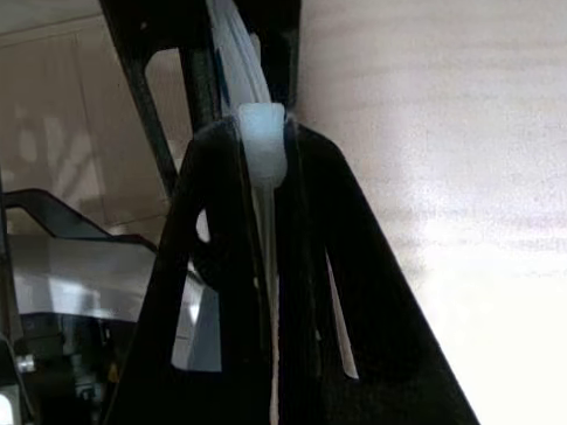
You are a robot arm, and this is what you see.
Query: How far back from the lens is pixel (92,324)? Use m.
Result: approximately 0.793 m
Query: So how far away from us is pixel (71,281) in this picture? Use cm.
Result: approximately 79.0 cm
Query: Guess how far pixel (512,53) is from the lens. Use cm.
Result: approximately 30.6 cm
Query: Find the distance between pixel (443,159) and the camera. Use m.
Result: approximately 0.297 m
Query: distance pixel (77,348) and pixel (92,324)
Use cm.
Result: approximately 4.1 cm
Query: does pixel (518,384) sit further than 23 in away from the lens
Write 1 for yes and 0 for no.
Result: 0
